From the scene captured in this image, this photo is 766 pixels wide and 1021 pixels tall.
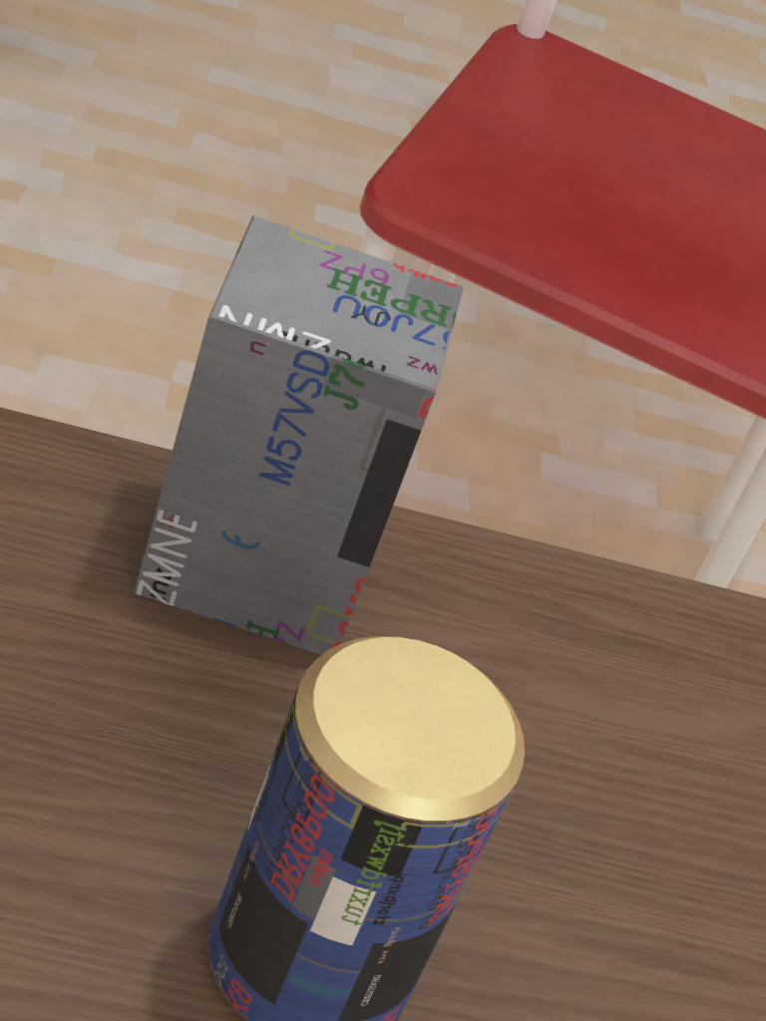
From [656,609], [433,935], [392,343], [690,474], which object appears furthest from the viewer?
[690,474]

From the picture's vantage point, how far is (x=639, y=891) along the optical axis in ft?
2.258

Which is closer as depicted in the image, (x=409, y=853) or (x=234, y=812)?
(x=409, y=853)

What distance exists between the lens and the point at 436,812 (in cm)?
53.0

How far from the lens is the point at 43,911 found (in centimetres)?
61.7

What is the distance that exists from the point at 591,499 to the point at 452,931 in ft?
5.108

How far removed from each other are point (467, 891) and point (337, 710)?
150 millimetres

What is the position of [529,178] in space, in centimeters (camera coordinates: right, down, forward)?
(12.8, -29.0, 174.5)

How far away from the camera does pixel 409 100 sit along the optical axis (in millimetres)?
2703

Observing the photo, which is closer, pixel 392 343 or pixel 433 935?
pixel 433 935

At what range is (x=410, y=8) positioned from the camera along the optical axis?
2.892 meters

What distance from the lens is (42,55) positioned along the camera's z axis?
2536 millimetres

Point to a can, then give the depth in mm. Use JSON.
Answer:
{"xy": [363, 833], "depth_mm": 535}

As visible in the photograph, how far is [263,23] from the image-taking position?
9.009 feet

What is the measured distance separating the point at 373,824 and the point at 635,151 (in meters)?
1.384

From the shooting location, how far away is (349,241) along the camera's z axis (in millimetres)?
2421

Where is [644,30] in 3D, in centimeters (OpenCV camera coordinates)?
(40.0, -73.3, 304.4)

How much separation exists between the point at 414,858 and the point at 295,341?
0.601 ft
